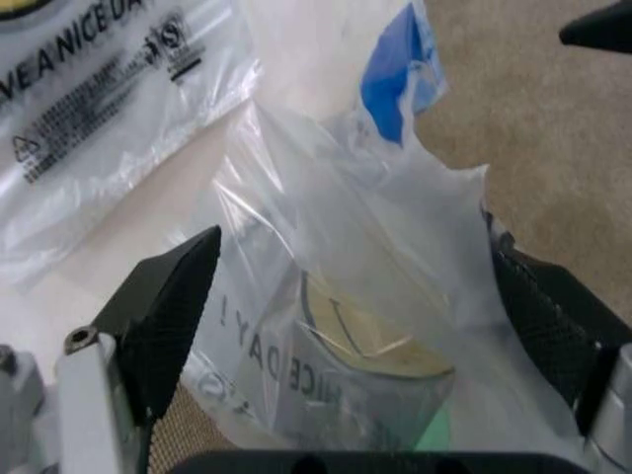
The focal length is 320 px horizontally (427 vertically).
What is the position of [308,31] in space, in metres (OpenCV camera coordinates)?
(-0.009, -0.238, 0.484)

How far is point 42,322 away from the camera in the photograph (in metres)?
0.386

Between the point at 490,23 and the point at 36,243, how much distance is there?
0.823m

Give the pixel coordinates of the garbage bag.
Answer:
(375, 266)

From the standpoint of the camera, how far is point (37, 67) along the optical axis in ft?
0.922

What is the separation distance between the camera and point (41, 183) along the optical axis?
310mm

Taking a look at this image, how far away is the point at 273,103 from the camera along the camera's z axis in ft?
1.605

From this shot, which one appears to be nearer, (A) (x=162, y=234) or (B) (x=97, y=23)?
(B) (x=97, y=23)

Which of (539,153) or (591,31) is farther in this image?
(539,153)

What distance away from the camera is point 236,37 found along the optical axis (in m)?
0.365

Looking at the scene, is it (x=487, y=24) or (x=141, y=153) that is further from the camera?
(x=487, y=24)

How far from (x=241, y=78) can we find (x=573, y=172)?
1.590 feet

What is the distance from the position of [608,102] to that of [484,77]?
0.190 meters

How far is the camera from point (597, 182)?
1.487 ft

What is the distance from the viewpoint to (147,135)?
358 millimetres

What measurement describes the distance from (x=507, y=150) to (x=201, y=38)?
477 millimetres

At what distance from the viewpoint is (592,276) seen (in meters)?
0.403

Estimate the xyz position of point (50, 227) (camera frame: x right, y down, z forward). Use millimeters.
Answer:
(-270, -10, 323)
